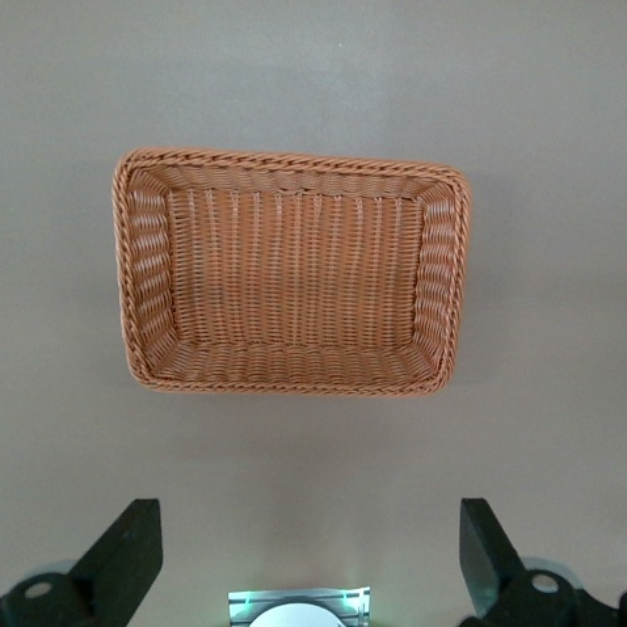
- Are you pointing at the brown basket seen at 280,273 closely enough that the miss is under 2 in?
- No
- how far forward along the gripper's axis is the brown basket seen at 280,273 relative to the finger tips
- Around 40.7 cm
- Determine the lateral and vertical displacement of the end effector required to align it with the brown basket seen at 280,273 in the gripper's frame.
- Left: 6.1 cm, up: 7.6 cm
